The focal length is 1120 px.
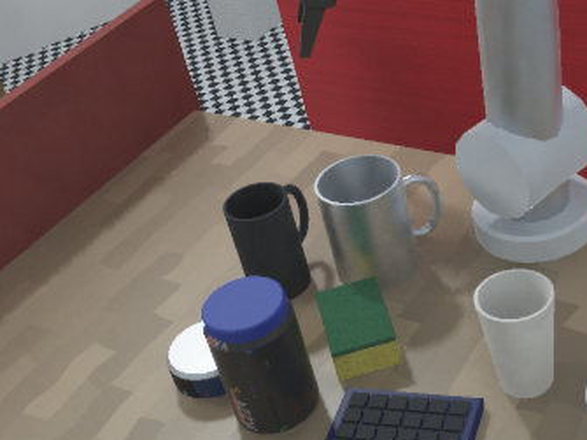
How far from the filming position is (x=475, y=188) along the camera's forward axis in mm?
1134

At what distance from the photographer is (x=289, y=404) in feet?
3.29

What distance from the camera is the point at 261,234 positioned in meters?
1.13

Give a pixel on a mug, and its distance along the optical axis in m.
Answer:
(372, 223), 1.104 m

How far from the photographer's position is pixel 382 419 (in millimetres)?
983

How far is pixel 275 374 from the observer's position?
0.98 metres

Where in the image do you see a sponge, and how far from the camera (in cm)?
(358, 328), 105.9 cm

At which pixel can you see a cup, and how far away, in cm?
[523,337], 93.1 cm

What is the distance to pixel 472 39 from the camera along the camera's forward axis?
152.0 cm

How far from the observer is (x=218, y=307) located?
984mm

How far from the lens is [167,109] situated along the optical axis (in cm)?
152.8
